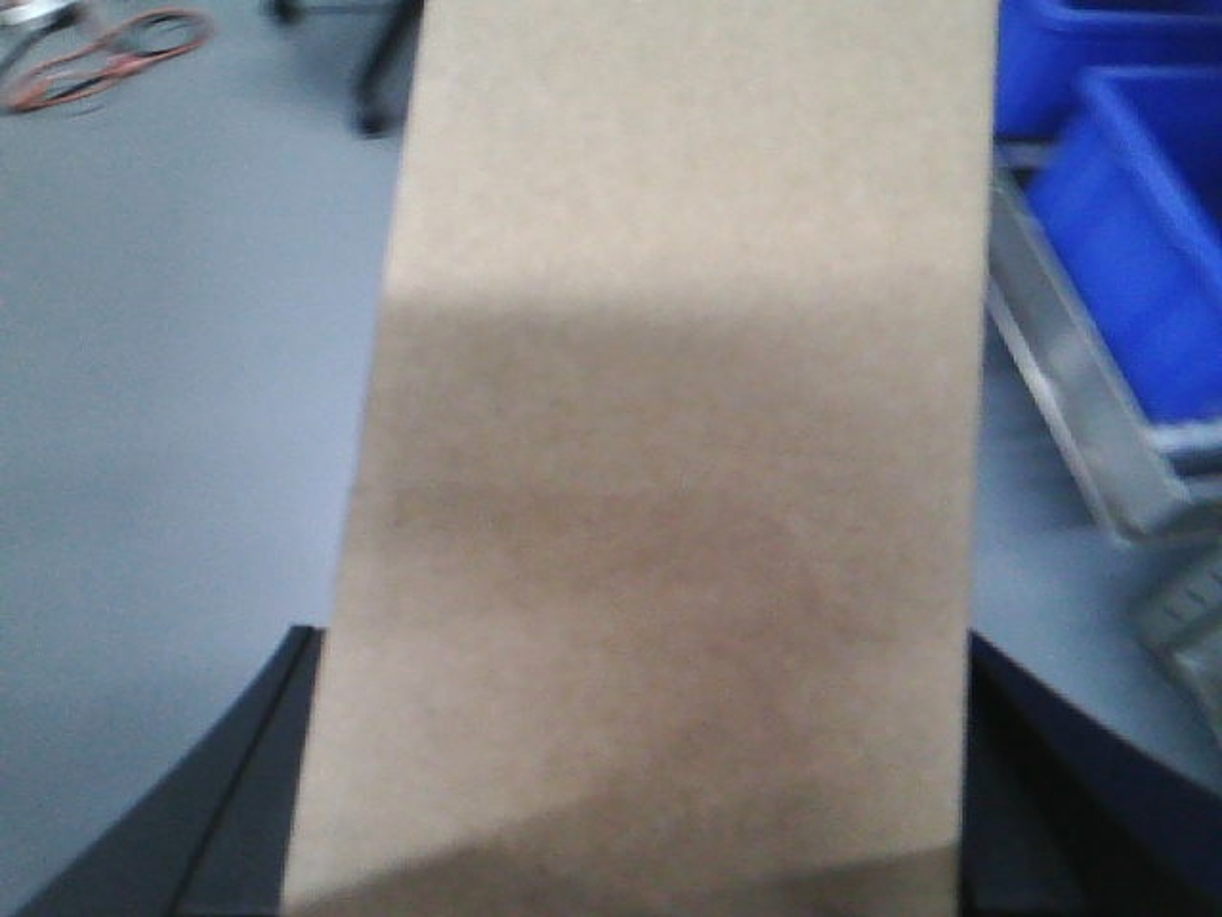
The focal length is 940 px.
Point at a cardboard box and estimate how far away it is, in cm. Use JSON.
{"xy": [669, 480], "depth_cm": 8.6}
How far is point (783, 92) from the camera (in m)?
0.10
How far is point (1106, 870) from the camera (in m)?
0.07
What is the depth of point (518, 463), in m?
0.09
